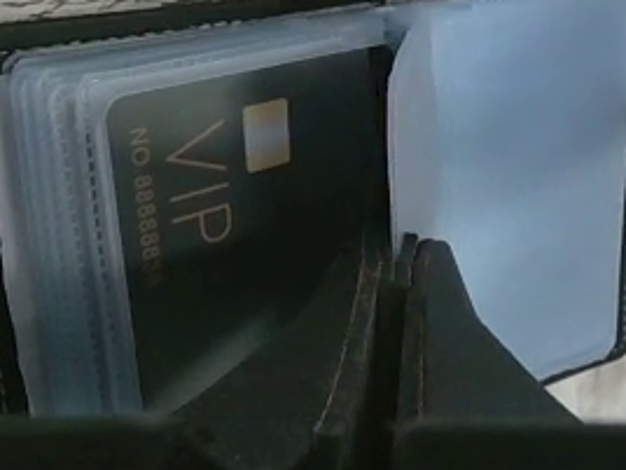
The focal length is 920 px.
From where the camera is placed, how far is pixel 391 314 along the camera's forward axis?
10.9 cm

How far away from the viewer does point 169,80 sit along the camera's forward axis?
0.449 feet

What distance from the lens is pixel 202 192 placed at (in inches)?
5.71

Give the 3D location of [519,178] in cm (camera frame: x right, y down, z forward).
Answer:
(4.7, -1.3, 20.4)

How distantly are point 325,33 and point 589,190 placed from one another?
9.3 centimetres

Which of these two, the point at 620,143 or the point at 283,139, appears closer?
the point at 283,139

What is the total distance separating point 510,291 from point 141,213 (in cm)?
10.2

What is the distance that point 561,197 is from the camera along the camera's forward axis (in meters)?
0.21

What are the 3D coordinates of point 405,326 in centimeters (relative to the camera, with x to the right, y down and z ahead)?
(1.0, 1.0, 10.3)

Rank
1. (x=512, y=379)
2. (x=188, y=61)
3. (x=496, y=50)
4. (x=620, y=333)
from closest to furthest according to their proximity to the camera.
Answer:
(x=512, y=379), (x=188, y=61), (x=496, y=50), (x=620, y=333)

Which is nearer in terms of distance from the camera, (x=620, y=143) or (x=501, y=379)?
(x=501, y=379)

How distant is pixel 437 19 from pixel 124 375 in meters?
0.09

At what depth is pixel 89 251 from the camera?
0.457ft

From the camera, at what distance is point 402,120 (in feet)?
0.56

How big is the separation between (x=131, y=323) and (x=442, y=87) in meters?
0.08

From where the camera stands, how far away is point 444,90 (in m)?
0.18

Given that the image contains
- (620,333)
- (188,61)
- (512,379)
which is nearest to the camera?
(512,379)

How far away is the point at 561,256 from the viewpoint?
0.715 feet

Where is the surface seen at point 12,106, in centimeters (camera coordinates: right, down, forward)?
(-4.1, -1.8, 13.3)

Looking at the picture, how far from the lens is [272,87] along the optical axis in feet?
0.48

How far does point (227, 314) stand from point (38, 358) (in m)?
0.03

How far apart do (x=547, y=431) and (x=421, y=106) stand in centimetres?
14.9

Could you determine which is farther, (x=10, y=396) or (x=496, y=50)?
(x=496, y=50)
